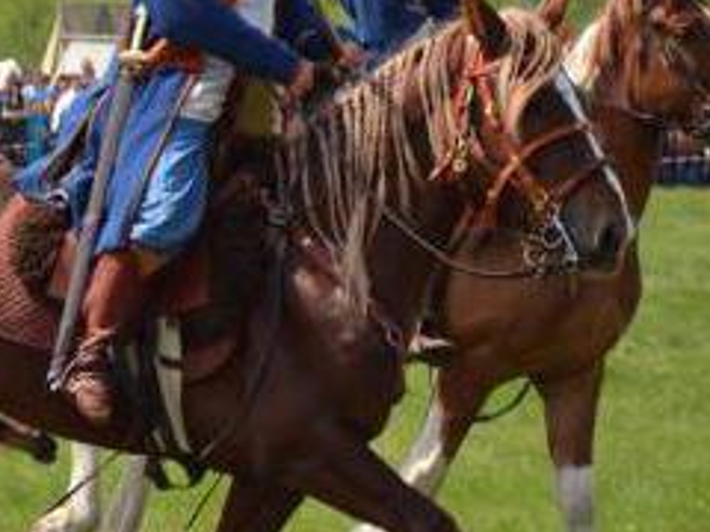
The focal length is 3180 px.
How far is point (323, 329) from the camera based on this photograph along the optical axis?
976 cm

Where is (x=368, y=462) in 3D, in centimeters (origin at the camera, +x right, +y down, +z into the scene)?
(4, 60, 966)

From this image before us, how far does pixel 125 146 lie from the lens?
9894mm

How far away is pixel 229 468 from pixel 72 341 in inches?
24.7

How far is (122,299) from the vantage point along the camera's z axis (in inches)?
383

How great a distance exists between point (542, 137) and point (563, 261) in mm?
420

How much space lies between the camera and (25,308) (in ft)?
32.9

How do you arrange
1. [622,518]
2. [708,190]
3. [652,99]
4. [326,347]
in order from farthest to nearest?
[708,190]
[622,518]
[652,99]
[326,347]

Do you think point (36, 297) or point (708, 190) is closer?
point (36, 297)

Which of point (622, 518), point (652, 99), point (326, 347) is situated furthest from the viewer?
point (622, 518)

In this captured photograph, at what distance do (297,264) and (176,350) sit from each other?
1.51ft

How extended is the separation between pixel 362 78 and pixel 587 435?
10.5ft

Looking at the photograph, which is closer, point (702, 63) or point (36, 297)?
point (36, 297)

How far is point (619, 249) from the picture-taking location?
9.96 m

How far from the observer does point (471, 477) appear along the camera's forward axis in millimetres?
16859

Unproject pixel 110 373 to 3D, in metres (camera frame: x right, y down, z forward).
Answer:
(-0.75, 0.33, 9.80)

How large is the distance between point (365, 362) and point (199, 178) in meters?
0.76

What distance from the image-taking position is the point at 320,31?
34.7ft

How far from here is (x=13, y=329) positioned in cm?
1004

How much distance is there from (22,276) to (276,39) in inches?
43.6

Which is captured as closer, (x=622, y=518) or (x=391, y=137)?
(x=391, y=137)

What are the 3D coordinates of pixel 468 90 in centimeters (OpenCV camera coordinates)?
(35, -55, 987)

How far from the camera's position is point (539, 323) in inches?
494
